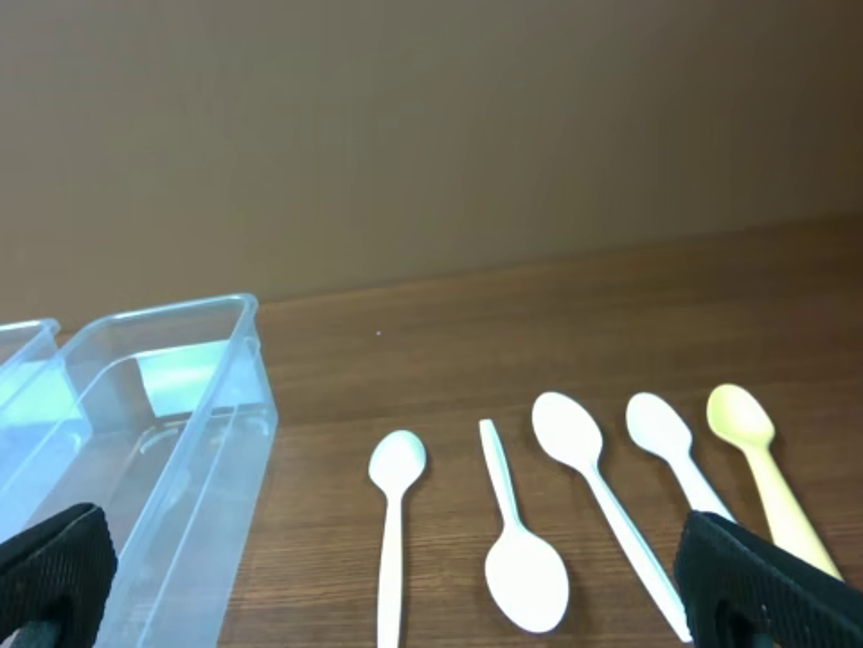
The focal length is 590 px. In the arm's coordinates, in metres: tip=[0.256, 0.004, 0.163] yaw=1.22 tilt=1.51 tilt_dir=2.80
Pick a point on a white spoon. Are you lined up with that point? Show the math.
White spoon: pixel (529, 585)
Spot straight below the gripper: below the image
Offset right in the image ~ 0.035 m
Offset up in the image ~ 0.115 m
Image right, in the arm's axes = (cos(yaw), sin(yaw)) = (cos(1.22), sin(1.22)) = (0.344, 0.939)
Image up, in the arm's axes = (-sin(yaw), cos(yaw)) = (-0.939, 0.344)
Move = offset right * image right + offset up * image up = 0.035 * (0.344, 0.939) + 0.115 * (-0.939, 0.344) = (-0.096, 0.072) m
Goal = tip + move = (0.256, 0.004) + (-0.096, 0.072) = (0.160, 0.076) m
Distance to move = sqrt((-0.096)**2 + 0.072**2) = 0.120 m
Lined up (within 0.02 m)? 0.120 >= 0.02, so no
